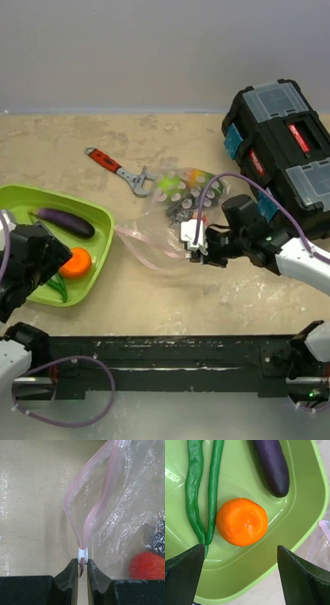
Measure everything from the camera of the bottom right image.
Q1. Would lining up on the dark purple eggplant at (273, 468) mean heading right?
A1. yes

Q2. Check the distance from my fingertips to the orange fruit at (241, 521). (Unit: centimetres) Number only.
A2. 7.1

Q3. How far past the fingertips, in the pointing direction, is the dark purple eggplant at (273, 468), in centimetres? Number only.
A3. 14.6

